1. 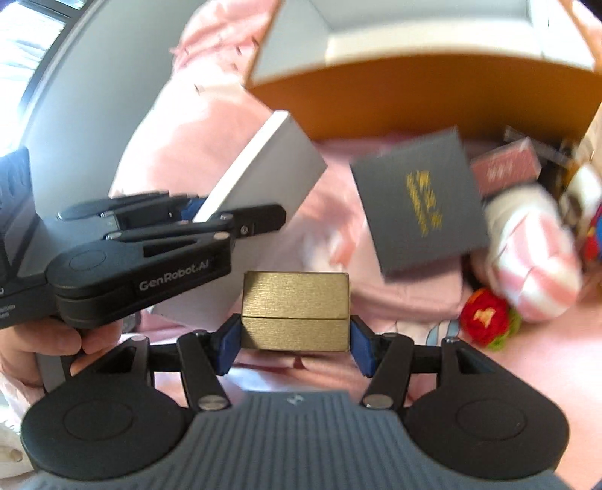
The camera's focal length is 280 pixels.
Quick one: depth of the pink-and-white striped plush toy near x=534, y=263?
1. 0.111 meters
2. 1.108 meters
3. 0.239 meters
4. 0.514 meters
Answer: 1
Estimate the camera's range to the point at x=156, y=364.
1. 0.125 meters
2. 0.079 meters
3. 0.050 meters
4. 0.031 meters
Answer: 2
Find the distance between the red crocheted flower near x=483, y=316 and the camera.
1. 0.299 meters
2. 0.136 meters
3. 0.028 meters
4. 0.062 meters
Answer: 2
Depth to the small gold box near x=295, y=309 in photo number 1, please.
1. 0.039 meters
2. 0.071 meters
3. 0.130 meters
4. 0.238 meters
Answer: 3
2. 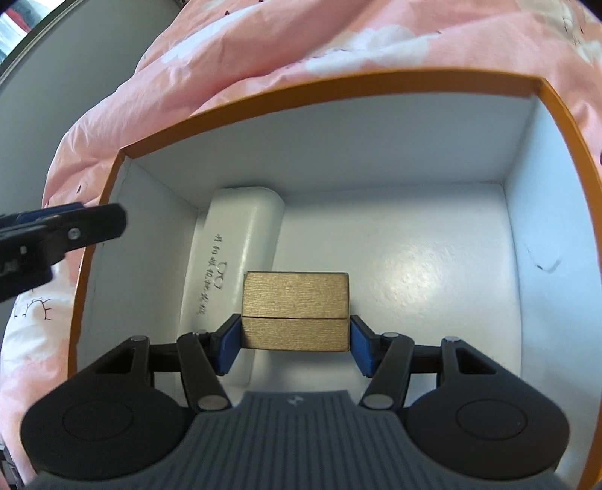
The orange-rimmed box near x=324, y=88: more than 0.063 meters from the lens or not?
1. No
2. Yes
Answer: 2
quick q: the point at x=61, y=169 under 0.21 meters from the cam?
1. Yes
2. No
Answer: 2
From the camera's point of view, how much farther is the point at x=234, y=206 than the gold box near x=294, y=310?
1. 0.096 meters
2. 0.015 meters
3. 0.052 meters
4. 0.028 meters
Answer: 1
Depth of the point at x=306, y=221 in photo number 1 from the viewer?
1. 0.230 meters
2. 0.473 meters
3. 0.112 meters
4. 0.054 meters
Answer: 1
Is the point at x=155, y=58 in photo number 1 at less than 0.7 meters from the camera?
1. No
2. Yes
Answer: 1
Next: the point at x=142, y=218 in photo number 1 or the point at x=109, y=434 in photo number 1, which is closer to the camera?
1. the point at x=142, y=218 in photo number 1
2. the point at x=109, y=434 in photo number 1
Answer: 2
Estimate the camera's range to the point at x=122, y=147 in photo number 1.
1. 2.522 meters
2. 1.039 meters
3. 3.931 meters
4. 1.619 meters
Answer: 2
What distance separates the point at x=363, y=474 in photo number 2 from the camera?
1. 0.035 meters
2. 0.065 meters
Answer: 1
